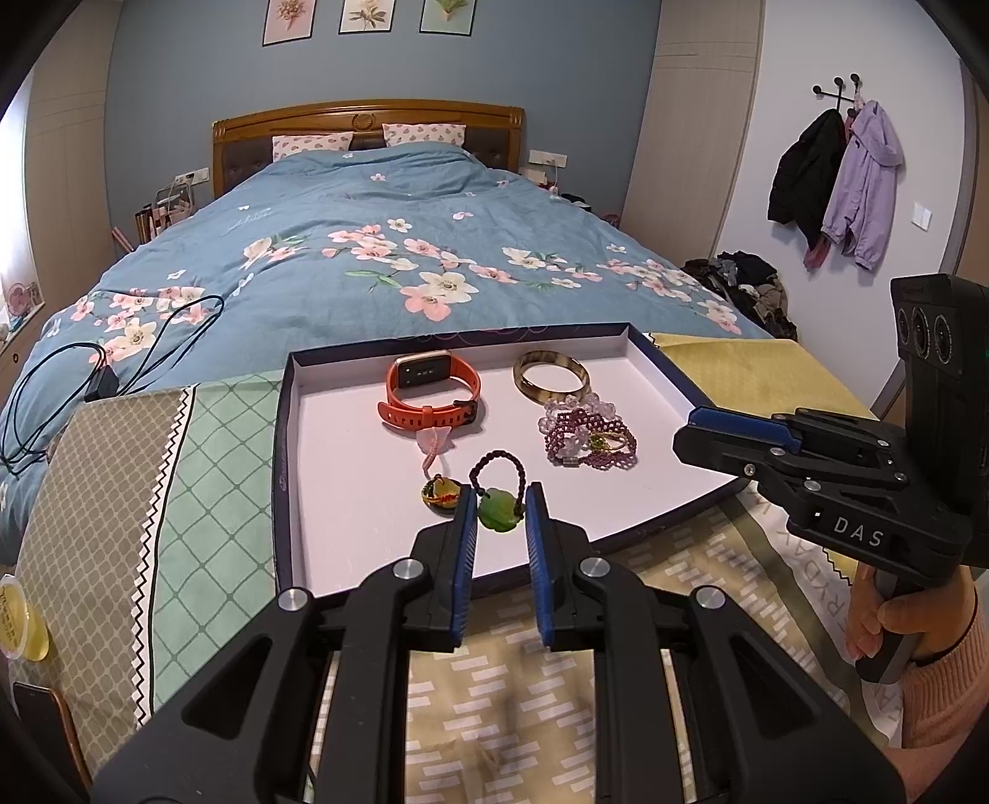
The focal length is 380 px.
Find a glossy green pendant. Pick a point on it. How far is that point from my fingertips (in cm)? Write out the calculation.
Where the fingertips would meet: at (498, 497), depth ≈ 13.1 cm
Glossy green pendant: at (496, 512), depth ≈ 12.4 cm
Ahead = object depth − fingertip depth = 12.4 − 13.1 = -0.7 cm
Right of the fingertips ≈ -0.1 cm
Down from the fingertips ≈ 0.3 cm
Total distance = √(ahead² + right² + down²) = √((-0.7)² + (-0.1)² + 0.3²) = 0.8 cm
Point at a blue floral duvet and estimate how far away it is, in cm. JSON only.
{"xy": [413, 238], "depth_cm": 75.1}
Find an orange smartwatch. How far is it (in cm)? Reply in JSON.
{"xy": [431, 367], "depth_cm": 27.0}
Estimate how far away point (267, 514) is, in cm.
17.9
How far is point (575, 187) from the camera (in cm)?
223.4
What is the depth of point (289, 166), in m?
1.340
